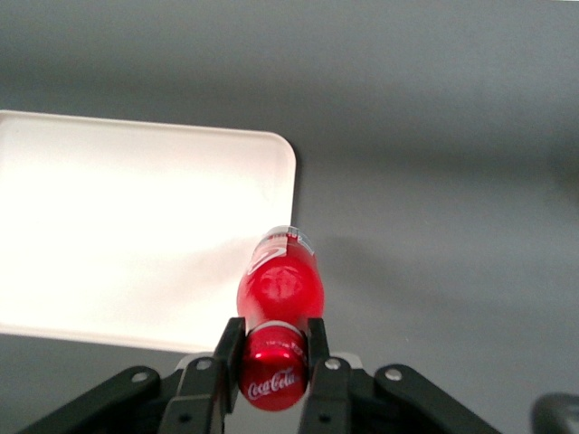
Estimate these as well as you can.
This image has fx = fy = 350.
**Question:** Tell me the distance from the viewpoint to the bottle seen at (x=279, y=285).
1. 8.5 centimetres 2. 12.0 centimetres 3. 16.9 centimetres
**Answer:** 3

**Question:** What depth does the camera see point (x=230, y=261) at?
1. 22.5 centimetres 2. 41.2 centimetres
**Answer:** 2

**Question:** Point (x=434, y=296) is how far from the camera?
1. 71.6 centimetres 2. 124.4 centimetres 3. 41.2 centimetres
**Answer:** 3

